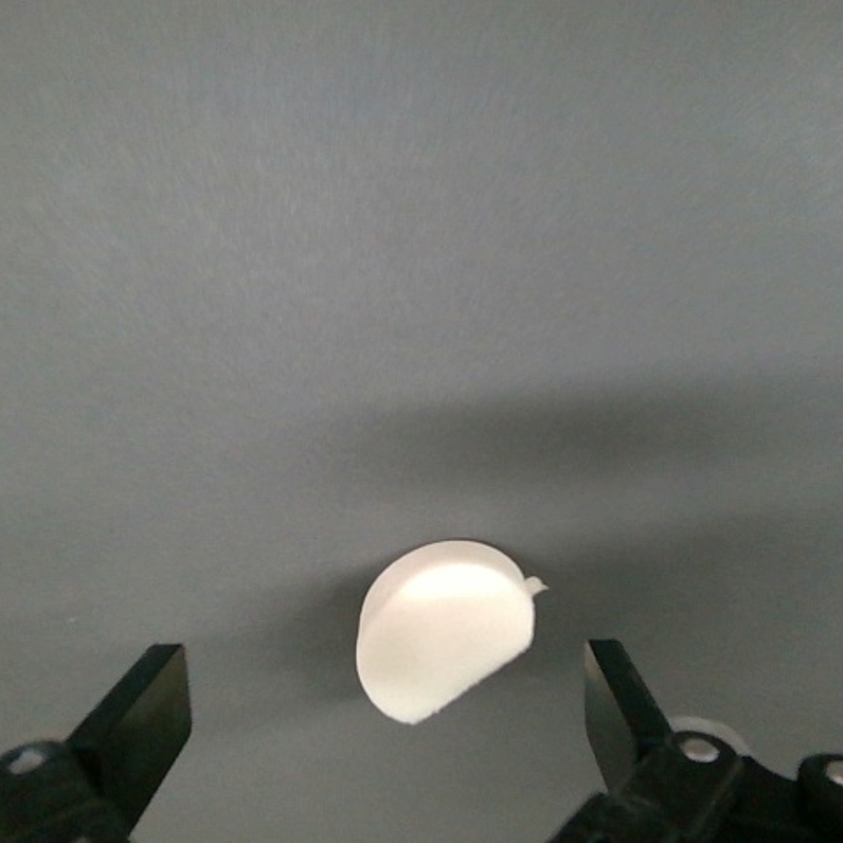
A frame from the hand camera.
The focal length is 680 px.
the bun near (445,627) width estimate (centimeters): 6.7
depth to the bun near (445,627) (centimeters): 23.3
